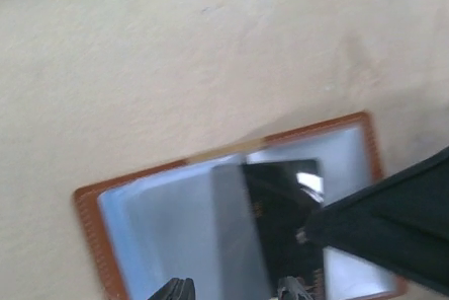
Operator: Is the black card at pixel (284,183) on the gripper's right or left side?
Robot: Right!
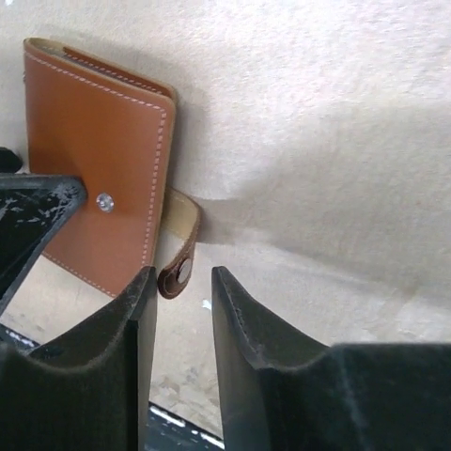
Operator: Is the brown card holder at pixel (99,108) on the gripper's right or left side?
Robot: Left!
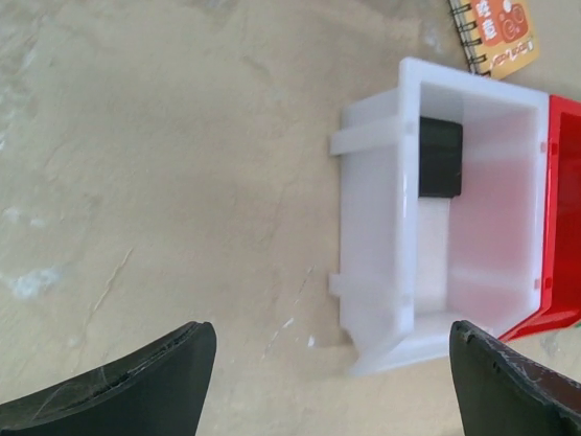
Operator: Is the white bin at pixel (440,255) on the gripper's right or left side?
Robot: Right!
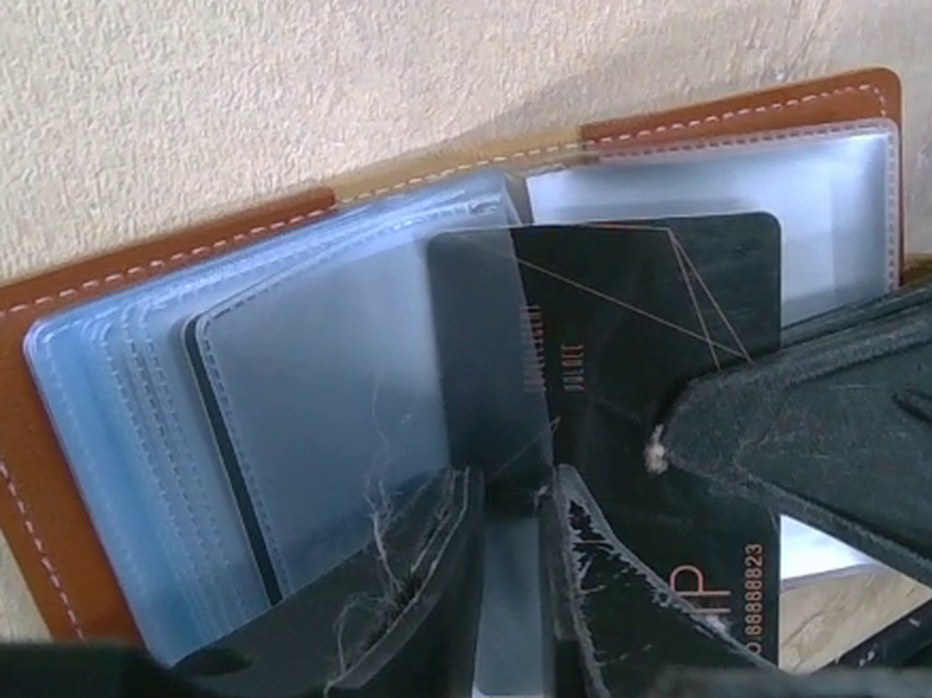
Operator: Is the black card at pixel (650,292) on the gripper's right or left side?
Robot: Right!
